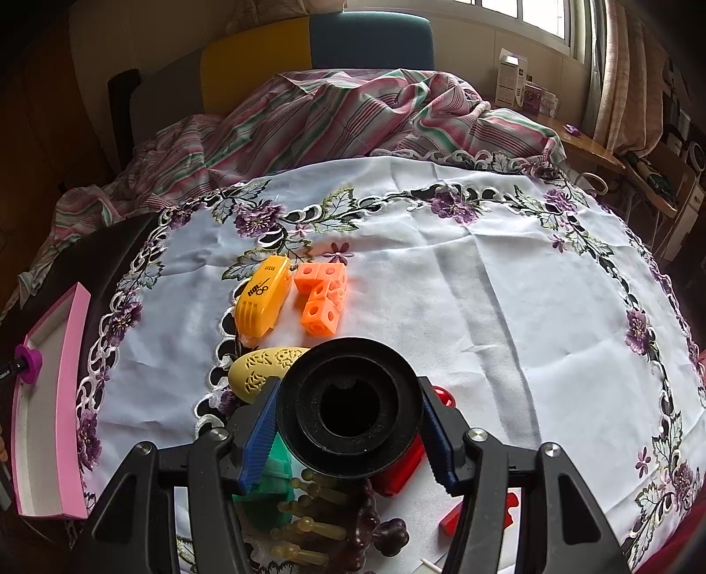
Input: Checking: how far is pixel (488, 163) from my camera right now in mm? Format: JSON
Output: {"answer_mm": 348}
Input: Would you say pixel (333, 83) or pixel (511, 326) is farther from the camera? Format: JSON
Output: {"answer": "pixel (333, 83)"}
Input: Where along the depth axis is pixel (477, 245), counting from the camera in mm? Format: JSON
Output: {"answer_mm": 241}
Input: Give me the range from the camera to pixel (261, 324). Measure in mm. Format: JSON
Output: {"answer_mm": 195}
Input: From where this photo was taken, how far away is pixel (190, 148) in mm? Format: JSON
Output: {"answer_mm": 491}
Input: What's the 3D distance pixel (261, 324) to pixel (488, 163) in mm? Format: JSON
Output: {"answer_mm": 409}
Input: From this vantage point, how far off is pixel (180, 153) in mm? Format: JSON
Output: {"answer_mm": 485}
